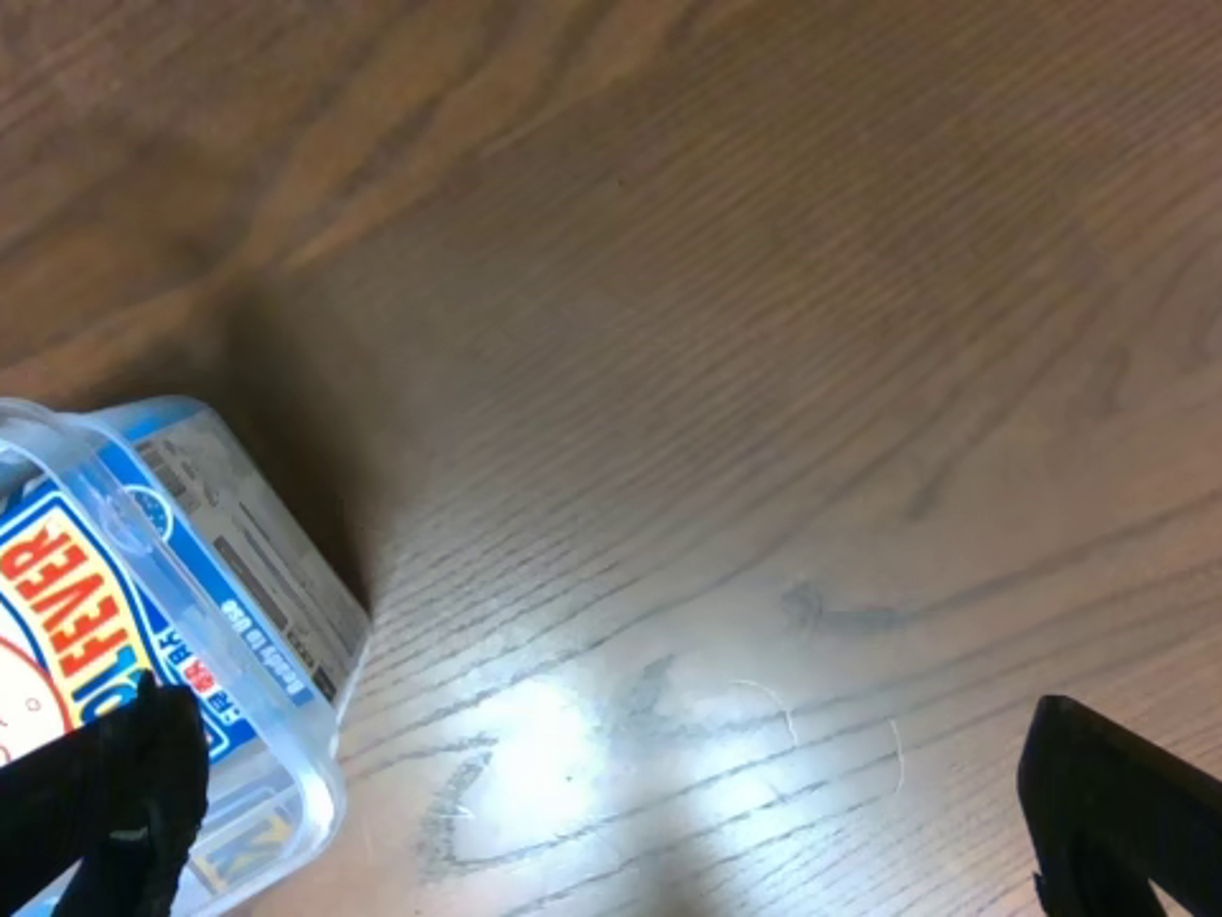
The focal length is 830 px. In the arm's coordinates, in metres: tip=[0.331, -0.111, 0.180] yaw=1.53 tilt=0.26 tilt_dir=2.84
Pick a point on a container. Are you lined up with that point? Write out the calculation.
Container: pixel (34, 520)
Where the gripper would land: (575, 455)
Gap right in the picture ≈ -0.151 m
Gap up in the picture ≈ -0.008 m
Picture right, in the arm's axes = (cos(yaw), sin(yaw)) = (cos(1.53), sin(1.53)) = (0.041, 0.999)
Picture up, in the arm's axes = (-sin(yaw), cos(yaw)) = (-0.999, 0.041)
Move = gap right × picture right + gap up × picture up = -0.151 × (0.041, 0.999) + (-0.008) × (-0.999, 0.041) = (0.002, -0.151) m
New position = tip + move = (0.331, -0.111) + (0.002, -0.151) = (0.333, -0.262) m
Length of the move = √(0.002² + (-0.151)²) = 0.151 m
Lined up (within 0.02 m)? 0.151 ≥ 0.02, so no
